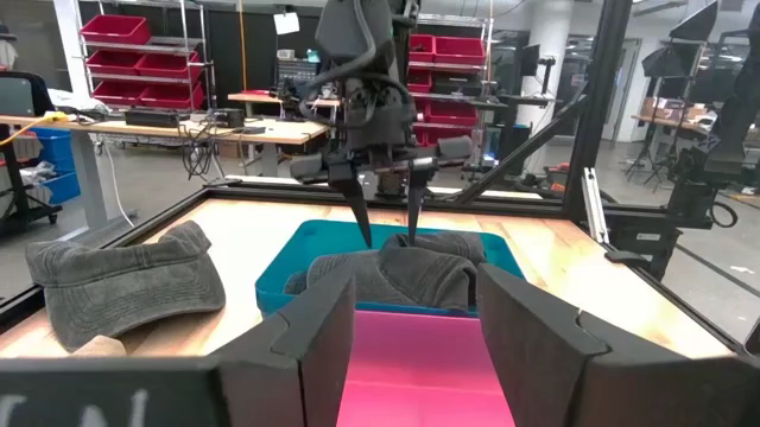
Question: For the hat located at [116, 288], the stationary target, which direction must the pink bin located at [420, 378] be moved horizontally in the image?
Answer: left

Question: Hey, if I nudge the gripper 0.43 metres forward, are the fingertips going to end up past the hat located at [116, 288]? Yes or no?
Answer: yes

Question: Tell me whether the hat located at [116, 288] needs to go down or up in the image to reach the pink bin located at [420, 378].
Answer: down

